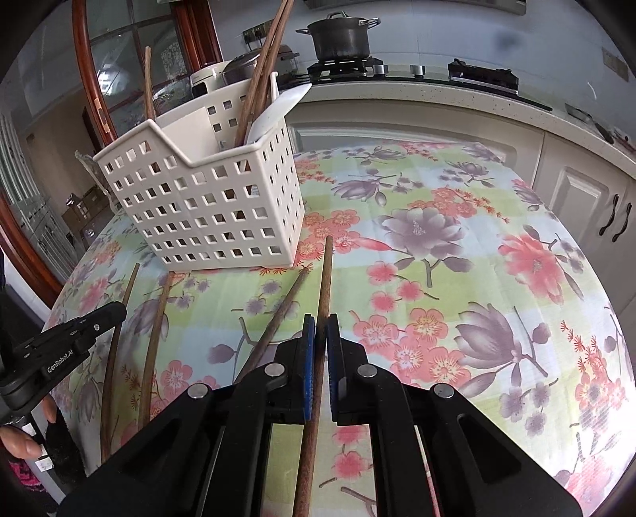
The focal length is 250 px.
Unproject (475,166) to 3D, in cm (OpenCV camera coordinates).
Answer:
(23.0, -14.3, 28.9)

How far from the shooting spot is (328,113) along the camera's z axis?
1.824ft

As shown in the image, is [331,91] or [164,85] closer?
[331,91]

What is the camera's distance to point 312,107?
560mm

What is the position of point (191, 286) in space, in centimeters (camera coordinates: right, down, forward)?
(-12.2, 2.2, 21.2)

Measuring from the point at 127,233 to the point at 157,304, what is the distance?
0.813ft

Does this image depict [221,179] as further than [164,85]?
No

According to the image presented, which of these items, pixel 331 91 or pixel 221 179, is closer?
pixel 221 179

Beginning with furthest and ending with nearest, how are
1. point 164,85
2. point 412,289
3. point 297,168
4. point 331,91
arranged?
1. point 164,85
2. point 331,91
3. point 297,168
4. point 412,289

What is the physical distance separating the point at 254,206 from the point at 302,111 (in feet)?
1.864

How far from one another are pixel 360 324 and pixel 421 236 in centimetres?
10.3

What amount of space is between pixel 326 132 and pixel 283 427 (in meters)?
0.663

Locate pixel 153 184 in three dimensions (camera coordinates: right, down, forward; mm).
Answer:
(-123, -58, 145)

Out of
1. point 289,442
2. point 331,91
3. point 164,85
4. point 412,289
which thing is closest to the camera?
point 289,442

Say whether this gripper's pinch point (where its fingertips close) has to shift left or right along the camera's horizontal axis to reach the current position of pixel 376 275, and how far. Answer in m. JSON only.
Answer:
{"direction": "right", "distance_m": 0.043}

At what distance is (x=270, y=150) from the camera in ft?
0.486

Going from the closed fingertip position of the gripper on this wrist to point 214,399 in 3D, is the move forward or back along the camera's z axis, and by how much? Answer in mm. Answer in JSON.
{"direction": "back", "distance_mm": 67}

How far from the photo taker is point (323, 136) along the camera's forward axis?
2.016 feet

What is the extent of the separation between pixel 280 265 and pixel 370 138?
495 mm

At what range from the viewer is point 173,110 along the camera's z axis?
16.9cm

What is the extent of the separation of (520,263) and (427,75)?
590 millimetres

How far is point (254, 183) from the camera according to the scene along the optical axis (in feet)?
0.475

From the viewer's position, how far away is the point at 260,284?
19.8cm

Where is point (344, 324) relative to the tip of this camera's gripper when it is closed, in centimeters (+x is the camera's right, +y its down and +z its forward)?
(1.6, 0.5, 3.2)

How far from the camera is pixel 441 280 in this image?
171 mm

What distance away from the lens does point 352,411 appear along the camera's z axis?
0.200ft

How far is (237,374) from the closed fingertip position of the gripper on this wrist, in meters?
0.070
